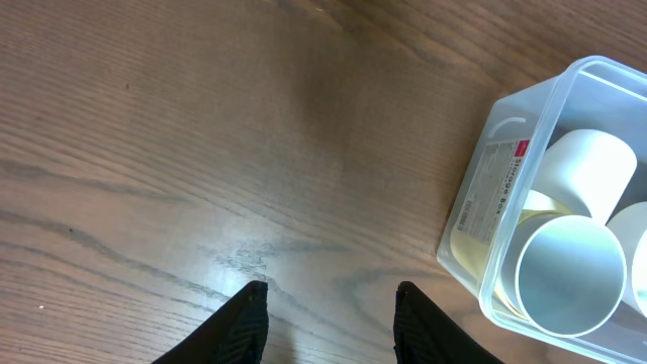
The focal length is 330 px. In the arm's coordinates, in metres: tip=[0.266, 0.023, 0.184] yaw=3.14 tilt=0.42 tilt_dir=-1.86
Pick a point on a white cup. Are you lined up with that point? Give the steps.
White cup: pixel (587, 167)
Where the gripper would land: (295, 211)
Gap right in the image ≈ 0.210 m
Gap up in the image ≈ 0.041 m
Image right, in the arm's axes = (cos(yaw), sin(yaw)) = (cos(3.14), sin(3.14)) = (-1.000, 0.002)
Image up, in the arm's axes = (-sin(yaw), cos(yaw)) = (-0.002, -1.000)
Move = gap right × image right + gap up × image up = 0.210 × (-1.000, 0.002) + 0.041 × (-0.002, -1.000) = (-0.210, -0.041) m
Target = tip + move = (0.266, 0.023) + (-0.210, -0.041) = (0.056, -0.018) m
Length of the move = √((-0.210)² + (-0.041)²) = 0.214 m
Lined up (within 0.02 m)? 0.214 ≥ 0.02, so no
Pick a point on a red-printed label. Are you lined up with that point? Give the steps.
Red-printed label: pixel (522, 148)
Where the gripper would land: (295, 211)
Gap right in the image ≈ 0.150 m
Gap up in the image ≈ 0.054 m
Image right, in the arm's axes = (cos(yaw), sin(yaw)) = (cos(3.14), sin(3.14)) = (-1.000, 0.002)
Image up, in the arm's axes = (-sin(yaw), cos(yaw)) = (-0.002, -1.000)
Move = gap right × image right + gap up × image up = 0.150 × (-1.000, 0.002) + 0.054 × (-0.002, -1.000) = (-0.150, -0.054) m
Target = tip + move = (0.266, 0.023) + (-0.150, -0.054) = (0.116, -0.031) m
Length of the move = √((-0.150)² + (-0.054)²) = 0.159 m
Lined up (within 0.02 m)? 0.159 ≥ 0.02, so no
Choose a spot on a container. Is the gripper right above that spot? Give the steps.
Container: pixel (593, 97)
Where the gripper would land: (295, 211)
Gap right in the image ≈ 0.207 m
Gap up in the image ≈ 0.091 m
Image right, in the arm's axes = (cos(yaw), sin(yaw)) = (cos(3.14), sin(3.14)) = (-1.000, 0.002)
Image up, in the arm's axes = (-sin(yaw), cos(yaw)) = (-0.002, -1.000)
Move = gap right × image right + gap up × image up = 0.207 × (-1.000, 0.002) + 0.091 × (-0.002, -1.000) = (-0.207, -0.091) m
Target = tip + move = (0.266, 0.023) + (-0.207, -0.091) = (0.059, -0.068) m
Length of the move = √((-0.207)² + (-0.091)²) = 0.226 m
Lined up (within 0.02 m)? 0.226 ≥ 0.02, so no
